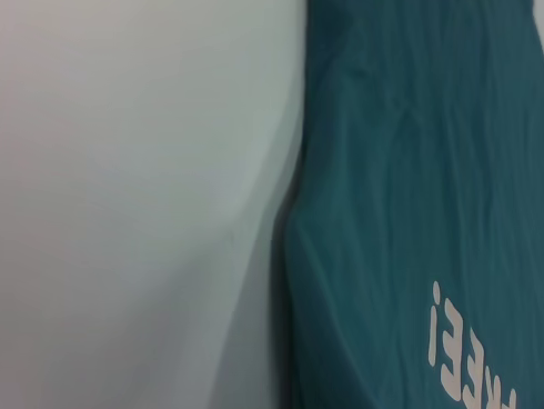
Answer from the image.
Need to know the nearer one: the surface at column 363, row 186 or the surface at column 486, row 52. surface at column 363, row 186
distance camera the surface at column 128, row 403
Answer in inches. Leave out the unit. 6.7
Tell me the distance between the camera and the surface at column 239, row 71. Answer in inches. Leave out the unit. 9.2
